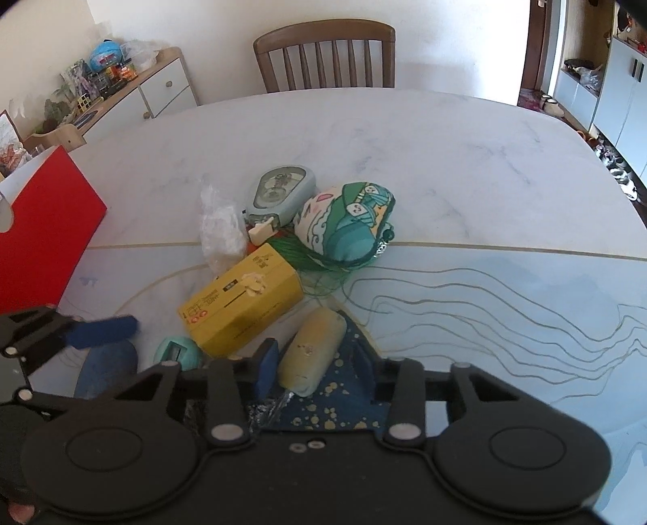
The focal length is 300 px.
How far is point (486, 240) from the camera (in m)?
0.202
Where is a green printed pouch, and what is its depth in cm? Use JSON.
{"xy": [348, 226], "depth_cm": 16.8}
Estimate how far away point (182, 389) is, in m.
0.080
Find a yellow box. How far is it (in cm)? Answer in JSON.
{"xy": [243, 305], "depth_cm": 16.3}
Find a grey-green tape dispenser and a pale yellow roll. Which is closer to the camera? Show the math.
Grey-green tape dispenser: pixel (281, 194), depth ≈ 21.9 cm
Pale yellow roll: pixel (313, 350), depth ≈ 15.9 cm
Compare the depths: 15.9 < 21.9
Answer: pale yellow roll
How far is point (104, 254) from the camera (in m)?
0.257
